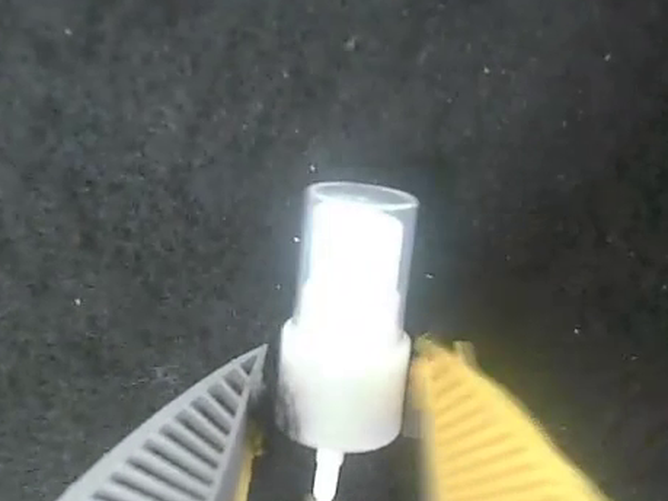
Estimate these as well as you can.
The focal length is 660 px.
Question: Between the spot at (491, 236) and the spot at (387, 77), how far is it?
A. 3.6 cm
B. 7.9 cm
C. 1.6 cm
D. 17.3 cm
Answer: A. 3.6 cm

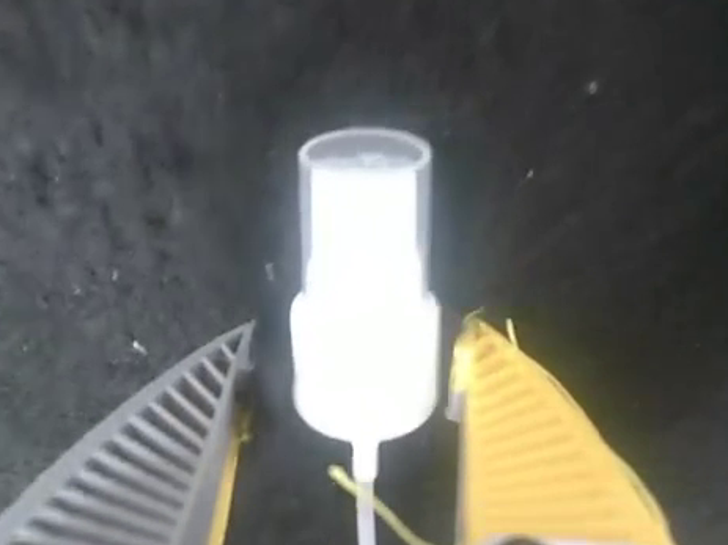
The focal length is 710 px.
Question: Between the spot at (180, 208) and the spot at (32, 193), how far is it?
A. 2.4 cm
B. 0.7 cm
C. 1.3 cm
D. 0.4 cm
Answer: A. 2.4 cm

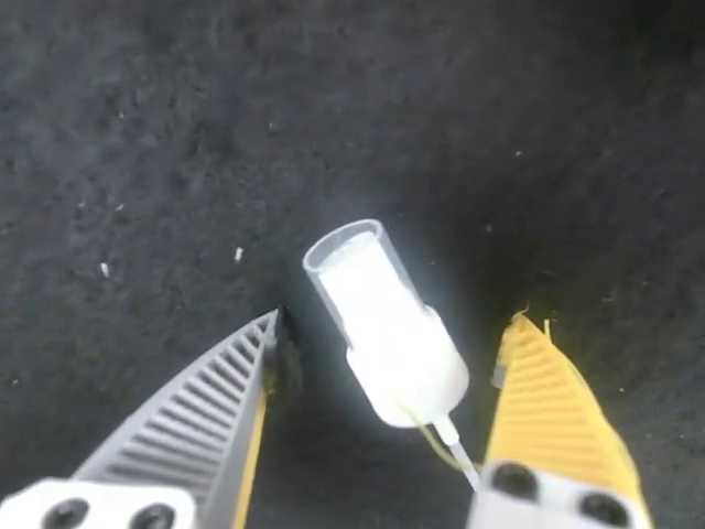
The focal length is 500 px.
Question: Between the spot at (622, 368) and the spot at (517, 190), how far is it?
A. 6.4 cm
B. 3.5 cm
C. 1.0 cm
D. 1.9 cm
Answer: A. 6.4 cm

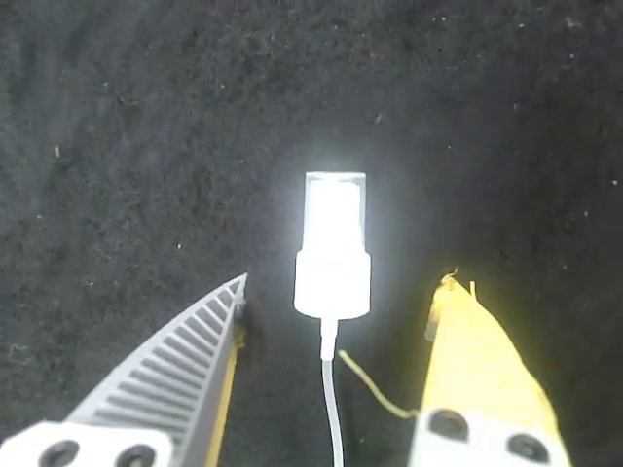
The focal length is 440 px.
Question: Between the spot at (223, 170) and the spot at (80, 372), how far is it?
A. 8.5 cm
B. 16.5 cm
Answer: A. 8.5 cm

